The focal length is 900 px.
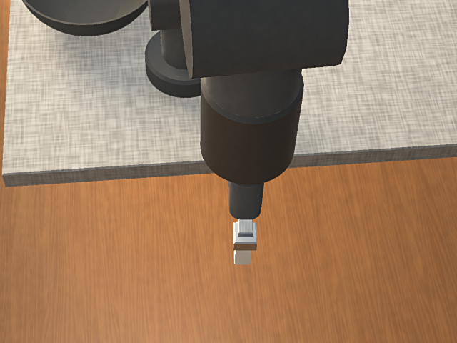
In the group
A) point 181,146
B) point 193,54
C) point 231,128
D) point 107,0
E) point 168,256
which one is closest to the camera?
point 193,54

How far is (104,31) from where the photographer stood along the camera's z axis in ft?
3.973

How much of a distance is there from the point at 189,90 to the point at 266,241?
30.90 inches

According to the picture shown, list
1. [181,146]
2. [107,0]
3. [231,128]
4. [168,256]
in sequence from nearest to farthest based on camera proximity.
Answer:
[231,128], [181,146], [107,0], [168,256]

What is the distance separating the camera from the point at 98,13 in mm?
1286

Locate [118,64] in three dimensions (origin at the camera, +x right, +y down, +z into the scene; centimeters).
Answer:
(-15.1, -14.6, 123.9)

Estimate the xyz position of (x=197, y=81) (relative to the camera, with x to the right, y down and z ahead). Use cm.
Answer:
(-4.1, -11.8, 118.3)

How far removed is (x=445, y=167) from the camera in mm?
2044

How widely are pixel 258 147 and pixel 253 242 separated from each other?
10.1 centimetres

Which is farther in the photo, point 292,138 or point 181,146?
point 181,146

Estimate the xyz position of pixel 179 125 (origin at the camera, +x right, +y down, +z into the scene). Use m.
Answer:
(-0.064, -0.060, 1.183)

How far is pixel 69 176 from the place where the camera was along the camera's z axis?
1.150 meters

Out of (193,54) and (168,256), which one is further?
(168,256)

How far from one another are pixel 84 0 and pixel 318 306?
845mm

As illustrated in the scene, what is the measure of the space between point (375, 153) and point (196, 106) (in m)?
0.242

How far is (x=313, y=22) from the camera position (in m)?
0.509

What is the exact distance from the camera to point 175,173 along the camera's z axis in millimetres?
1167

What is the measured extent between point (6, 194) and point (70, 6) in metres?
0.778

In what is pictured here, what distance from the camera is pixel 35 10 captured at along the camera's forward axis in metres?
1.198

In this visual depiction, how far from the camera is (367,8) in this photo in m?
1.314

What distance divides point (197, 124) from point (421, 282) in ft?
2.860

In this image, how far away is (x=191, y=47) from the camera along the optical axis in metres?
0.512

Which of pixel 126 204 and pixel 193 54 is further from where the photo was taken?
pixel 126 204
